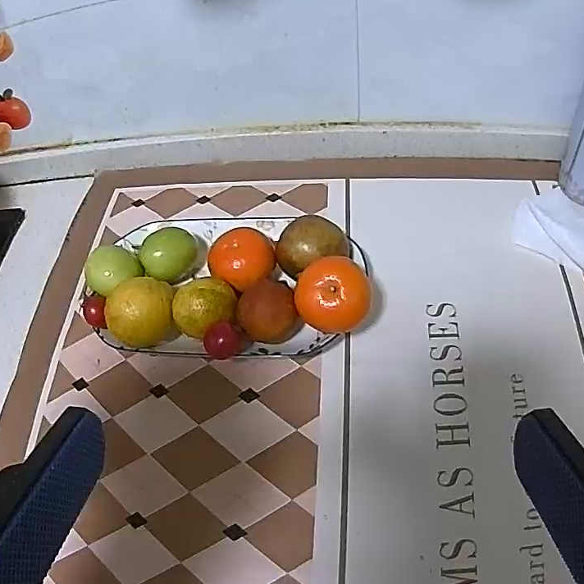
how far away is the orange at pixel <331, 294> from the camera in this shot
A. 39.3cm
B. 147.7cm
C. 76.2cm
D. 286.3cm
A
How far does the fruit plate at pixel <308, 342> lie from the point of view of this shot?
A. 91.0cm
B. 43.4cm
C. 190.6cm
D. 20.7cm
B
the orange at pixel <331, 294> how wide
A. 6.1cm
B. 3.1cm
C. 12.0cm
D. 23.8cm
A
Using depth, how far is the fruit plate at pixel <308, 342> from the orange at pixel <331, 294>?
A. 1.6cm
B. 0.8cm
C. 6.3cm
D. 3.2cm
C
